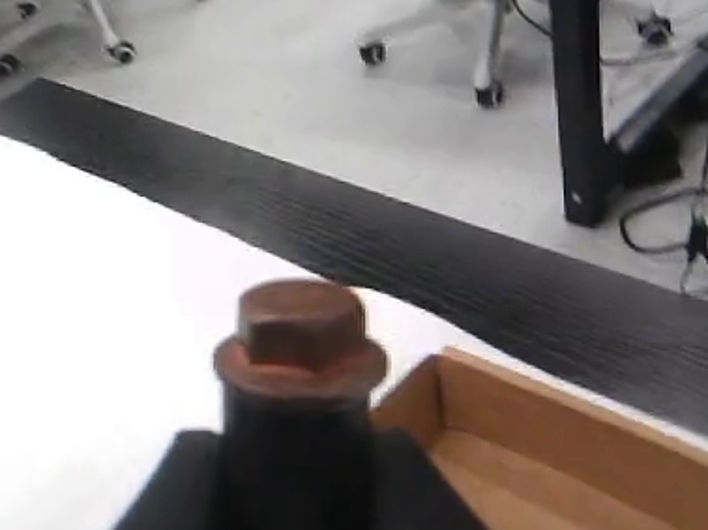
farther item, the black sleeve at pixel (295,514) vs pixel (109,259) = pixel (109,259)
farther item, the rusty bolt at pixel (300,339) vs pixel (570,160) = pixel (570,160)
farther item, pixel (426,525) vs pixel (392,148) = pixel (392,148)
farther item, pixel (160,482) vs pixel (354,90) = pixel (354,90)
